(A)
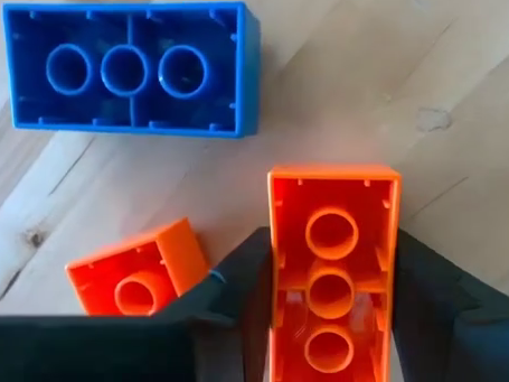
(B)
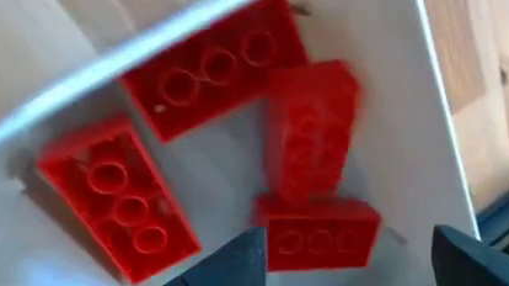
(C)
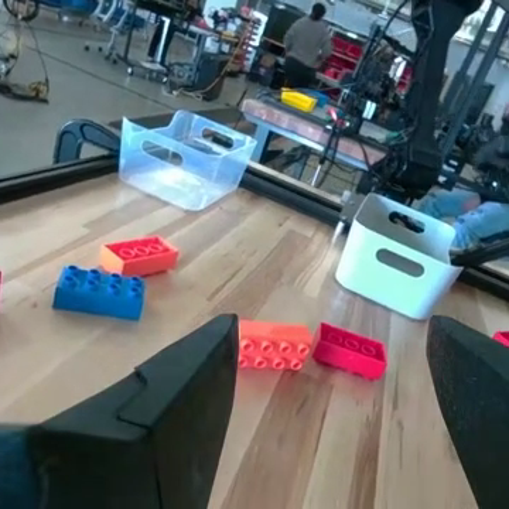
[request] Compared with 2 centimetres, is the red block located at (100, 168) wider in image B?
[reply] Yes.
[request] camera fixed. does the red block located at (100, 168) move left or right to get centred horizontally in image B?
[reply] Right.
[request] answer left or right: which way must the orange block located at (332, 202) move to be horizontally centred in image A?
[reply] Left.
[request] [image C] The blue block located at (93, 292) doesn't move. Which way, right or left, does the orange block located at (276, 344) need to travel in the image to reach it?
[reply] Left.
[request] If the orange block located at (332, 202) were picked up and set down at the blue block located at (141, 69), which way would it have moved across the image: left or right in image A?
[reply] Left.
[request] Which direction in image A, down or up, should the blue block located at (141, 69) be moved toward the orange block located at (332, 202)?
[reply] Down.
